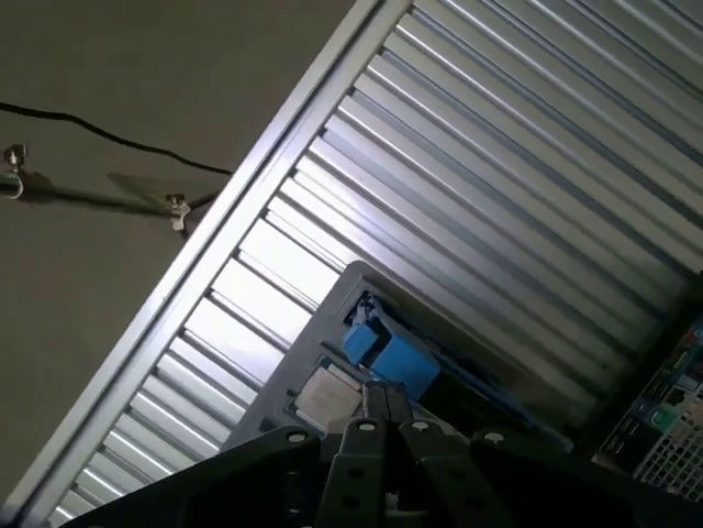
Depth ordering question: the point at (205, 342) in front of the point at (285, 36) relative to the camera? (Y/N)
Y.

Calculate the distance from the point at (650, 17) to the point at (79, 422). (Unit: cm) Roughly is fine.
56 centimetres.

Report the depth value at the point at (79, 422). (Unit: cm) Roughly is fine.
35 centimetres.

How far back from the lens is the point at (650, 17)? (Unit: cm) Roughly is fine.
34 centimetres.

what depth is the point at (90, 79) at
(Unit: cm) Roughly is fine.
113 centimetres.

how far is the point at (412, 85) from the point at (594, 457) in real life
(Unit: cm) Roughly is fine.
32 centimetres.

